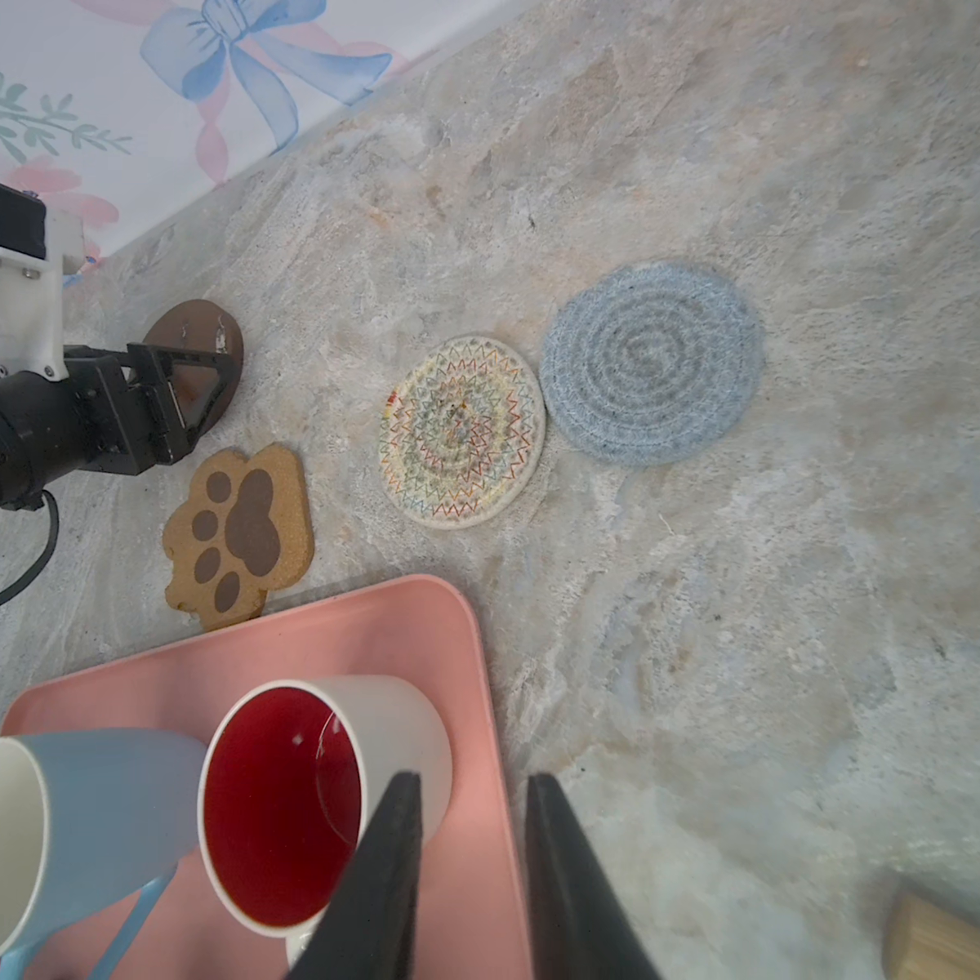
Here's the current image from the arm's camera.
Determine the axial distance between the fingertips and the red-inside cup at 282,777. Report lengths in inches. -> 4.7
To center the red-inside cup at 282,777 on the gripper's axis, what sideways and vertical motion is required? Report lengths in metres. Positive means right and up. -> [-0.098, -0.150]
